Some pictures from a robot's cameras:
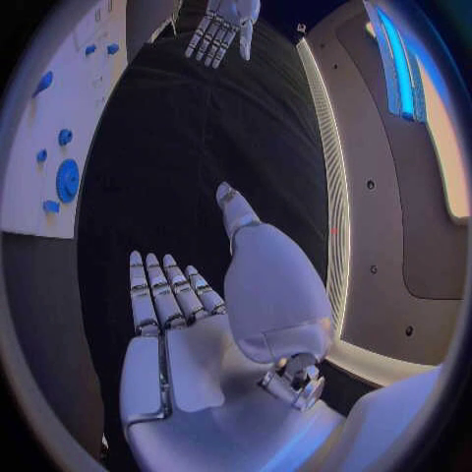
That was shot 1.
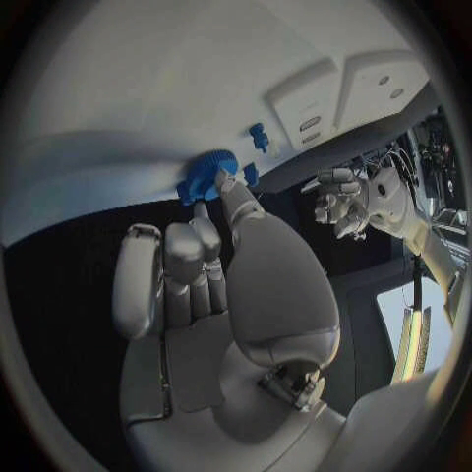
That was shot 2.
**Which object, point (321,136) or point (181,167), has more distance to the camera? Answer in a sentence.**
As for point (321,136) and point (181,167), the farther away is point (321,136).

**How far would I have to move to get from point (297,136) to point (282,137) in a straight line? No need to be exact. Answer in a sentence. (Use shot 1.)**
Measured in 3D, the distance from point (297,136) to point (282,137) is 0.21 m.

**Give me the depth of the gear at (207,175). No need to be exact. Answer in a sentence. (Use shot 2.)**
The estimated depth of the gear at (207,175) from the camera is 0.13 m.

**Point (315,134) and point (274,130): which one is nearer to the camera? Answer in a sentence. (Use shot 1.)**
Of point (315,134) and point (274,130), nearest the camera position is point (274,130).

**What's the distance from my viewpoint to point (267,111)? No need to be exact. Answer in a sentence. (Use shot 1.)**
Looking through the camera, point (267,111) is about 0.80 m away.

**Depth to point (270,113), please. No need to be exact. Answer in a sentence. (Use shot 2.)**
Point (270,113) is at a depth of 0.09 m.

